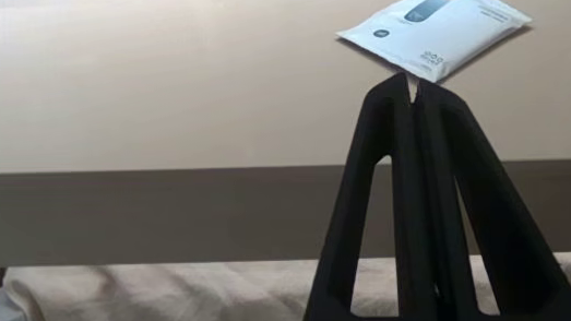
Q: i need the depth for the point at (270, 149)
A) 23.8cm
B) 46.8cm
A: B
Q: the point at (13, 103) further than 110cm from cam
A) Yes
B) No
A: B
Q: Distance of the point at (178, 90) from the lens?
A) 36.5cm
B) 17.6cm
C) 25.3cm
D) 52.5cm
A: D
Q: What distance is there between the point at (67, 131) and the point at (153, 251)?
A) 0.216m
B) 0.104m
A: B
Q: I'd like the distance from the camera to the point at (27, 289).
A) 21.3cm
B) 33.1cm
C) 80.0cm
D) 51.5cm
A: C
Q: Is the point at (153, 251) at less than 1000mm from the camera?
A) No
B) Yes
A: B
